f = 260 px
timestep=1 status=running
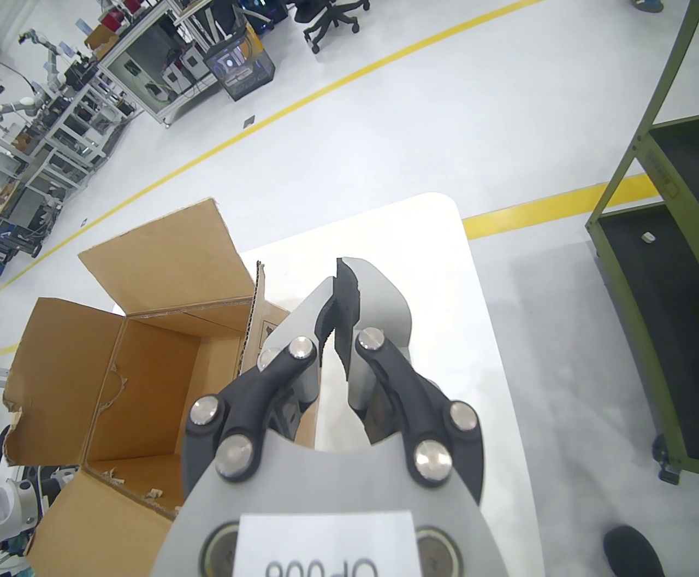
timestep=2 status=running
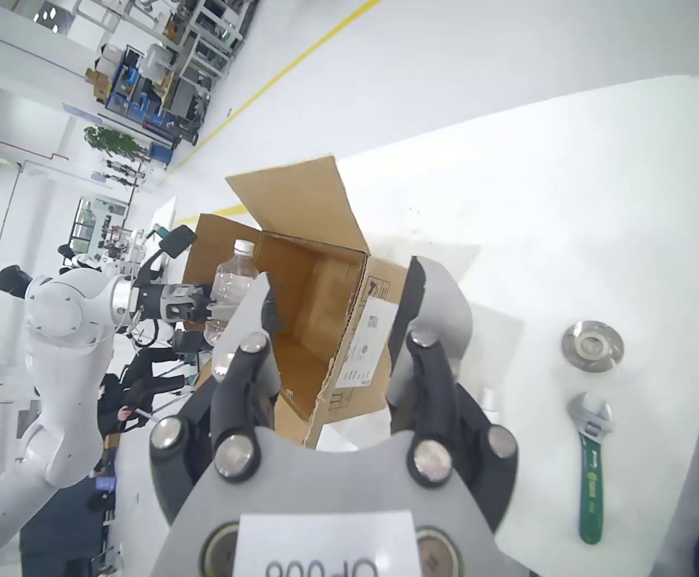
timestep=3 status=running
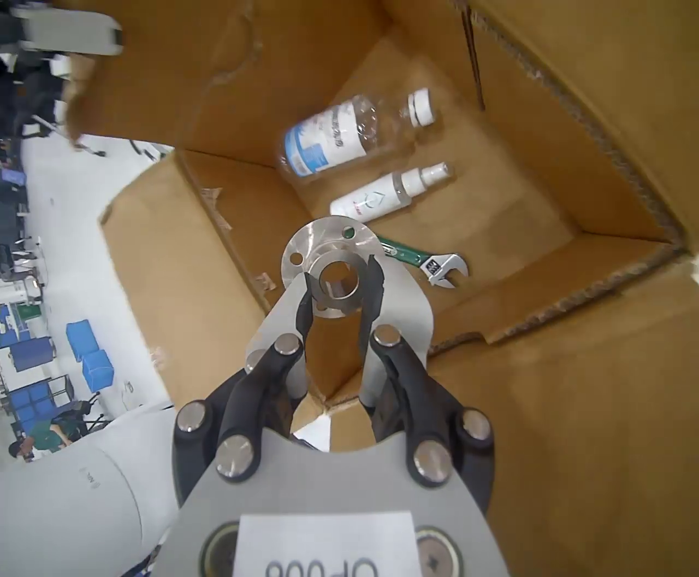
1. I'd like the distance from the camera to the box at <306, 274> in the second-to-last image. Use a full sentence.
By my estimate, the box at <306, 274> in the second-to-last image is 24.5 in from the camera.
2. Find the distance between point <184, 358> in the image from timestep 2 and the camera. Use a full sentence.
From where the picture was taken, point <184, 358> in the image from timestep 2 is about 95.4 in away.
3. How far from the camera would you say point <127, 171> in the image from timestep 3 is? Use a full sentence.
Along the camera's viewing axis, point <127, 171> in the image from timestep 3 is 71.9 in out.
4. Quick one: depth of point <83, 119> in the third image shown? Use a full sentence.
The distance between the lens and point <83, 119> in the third image shown is 7.2 in.
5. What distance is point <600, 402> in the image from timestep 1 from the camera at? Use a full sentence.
Point <600, 402> in the image from timestep 1 has a depth from the camera of 26.1 in.
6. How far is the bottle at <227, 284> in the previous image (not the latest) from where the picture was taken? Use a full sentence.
The camera sees the bottle at <227, 284> in the previous image (not the latest) at a depth of 16.6 in.
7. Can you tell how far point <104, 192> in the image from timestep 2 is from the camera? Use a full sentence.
Looking through the camera, point <104, 192> in the image from timestep 2 is about 216.0 in away.
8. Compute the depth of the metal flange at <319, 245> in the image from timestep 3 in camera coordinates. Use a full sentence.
Relative to the camera, the metal flange at <319, 245> in the image from timestep 3 sits at a depth of 5.1 in.
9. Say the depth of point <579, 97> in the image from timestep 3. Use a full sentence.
Looking through the camera, point <579, 97> in the image from timestep 3 is about 4.3 in away.
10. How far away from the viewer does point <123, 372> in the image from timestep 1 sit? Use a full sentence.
Point <123, 372> in the image from timestep 1 lies at roughly 17.3 in from the camera.
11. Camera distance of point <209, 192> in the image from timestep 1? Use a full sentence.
The distance from the camera to point <209, 192> in the image from timestep 1 is 82.2 in.
